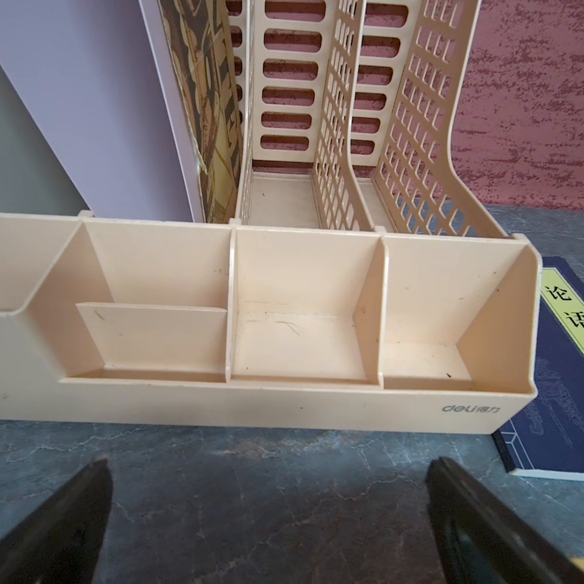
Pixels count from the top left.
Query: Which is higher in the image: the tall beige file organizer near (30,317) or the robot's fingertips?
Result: the tall beige file organizer near (30,317)
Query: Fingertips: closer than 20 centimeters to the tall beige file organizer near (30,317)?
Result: yes
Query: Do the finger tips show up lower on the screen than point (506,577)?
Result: no
